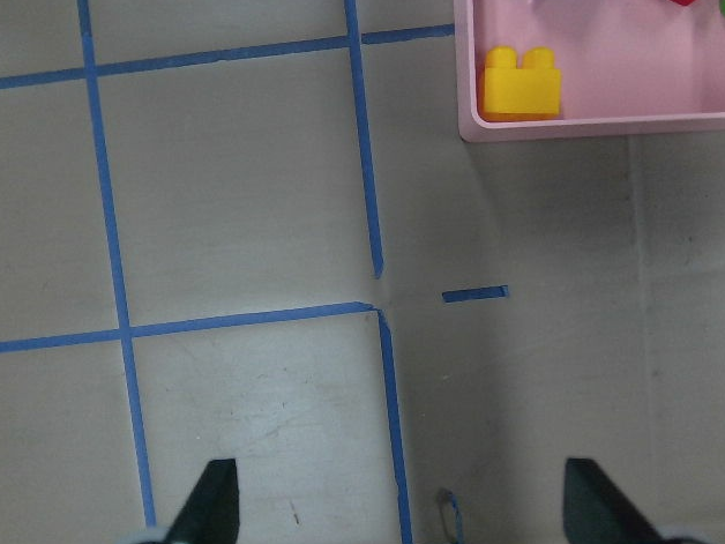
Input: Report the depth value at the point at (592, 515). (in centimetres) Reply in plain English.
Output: The distance between the lens and the point at (592, 515) is 12.7cm.
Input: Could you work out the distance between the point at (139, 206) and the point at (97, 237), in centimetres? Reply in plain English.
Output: distance from the point at (139, 206) to the point at (97, 237) is roughly 4.8cm
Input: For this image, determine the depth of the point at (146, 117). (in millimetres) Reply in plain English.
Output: The distance between the lens and the point at (146, 117) is 488mm.
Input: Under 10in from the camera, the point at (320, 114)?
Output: No.
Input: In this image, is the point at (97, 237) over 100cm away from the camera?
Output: No.
